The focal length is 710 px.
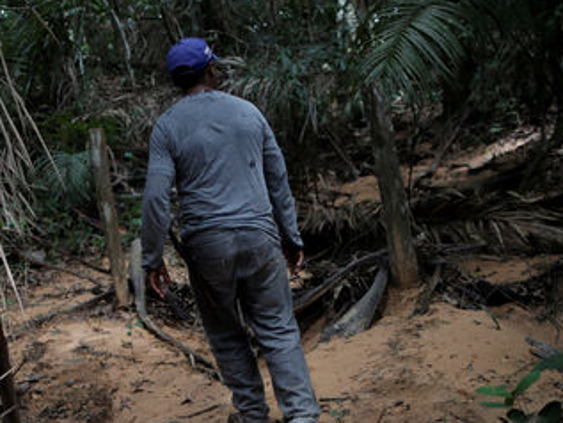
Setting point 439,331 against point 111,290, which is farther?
point 111,290

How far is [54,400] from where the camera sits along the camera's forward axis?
386 cm

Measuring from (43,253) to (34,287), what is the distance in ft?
1.79

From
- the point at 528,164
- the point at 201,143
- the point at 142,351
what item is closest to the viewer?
the point at 201,143

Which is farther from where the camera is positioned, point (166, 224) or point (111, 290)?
point (111, 290)

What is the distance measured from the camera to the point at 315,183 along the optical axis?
630 cm

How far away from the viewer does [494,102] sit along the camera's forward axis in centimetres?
785

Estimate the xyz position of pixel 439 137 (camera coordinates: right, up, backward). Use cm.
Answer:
(155, 71, -737)

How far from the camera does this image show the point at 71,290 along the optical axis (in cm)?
560

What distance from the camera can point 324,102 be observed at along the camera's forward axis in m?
6.11

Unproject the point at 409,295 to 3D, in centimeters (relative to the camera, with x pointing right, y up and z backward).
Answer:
(79, -54, -454)

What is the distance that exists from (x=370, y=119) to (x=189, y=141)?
1.59 metres

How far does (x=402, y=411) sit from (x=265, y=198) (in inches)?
45.4

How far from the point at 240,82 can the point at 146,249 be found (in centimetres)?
319

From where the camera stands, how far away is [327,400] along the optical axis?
3.54 m

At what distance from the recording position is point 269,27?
27.5 ft

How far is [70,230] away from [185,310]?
193 cm

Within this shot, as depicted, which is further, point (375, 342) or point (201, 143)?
point (375, 342)

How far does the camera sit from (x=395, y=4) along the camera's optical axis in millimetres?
4418

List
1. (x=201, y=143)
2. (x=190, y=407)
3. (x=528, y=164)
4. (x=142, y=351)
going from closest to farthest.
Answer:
1. (x=201, y=143)
2. (x=190, y=407)
3. (x=142, y=351)
4. (x=528, y=164)

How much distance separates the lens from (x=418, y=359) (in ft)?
12.2

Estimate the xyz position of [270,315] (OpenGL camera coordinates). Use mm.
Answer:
(-54, -485, -3270)

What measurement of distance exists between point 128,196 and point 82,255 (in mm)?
846
